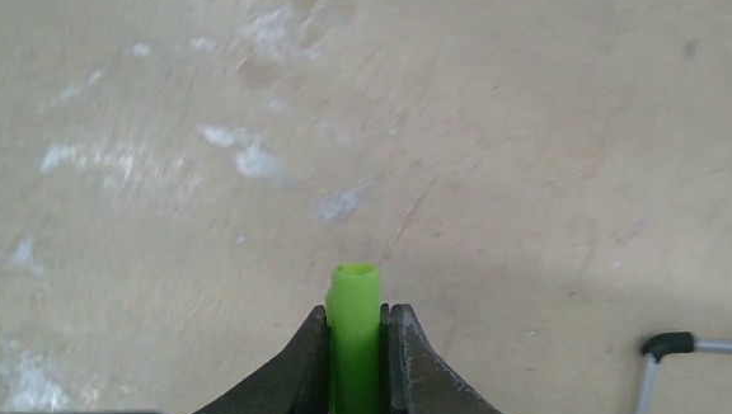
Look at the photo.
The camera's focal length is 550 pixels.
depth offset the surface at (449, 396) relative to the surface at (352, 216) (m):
-0.149
